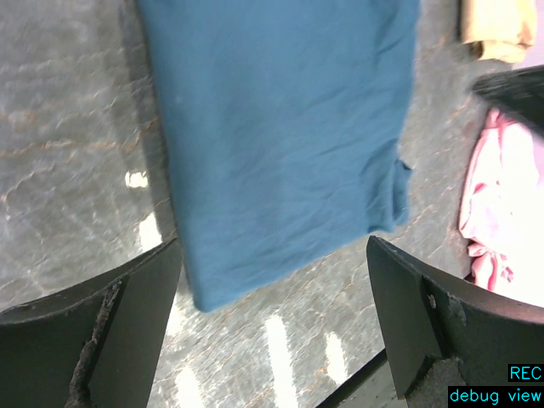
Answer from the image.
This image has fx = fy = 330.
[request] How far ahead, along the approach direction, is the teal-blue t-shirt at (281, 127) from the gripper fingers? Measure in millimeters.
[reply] 105 mm
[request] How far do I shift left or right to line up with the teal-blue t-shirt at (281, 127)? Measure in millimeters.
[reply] 5 mm to the right
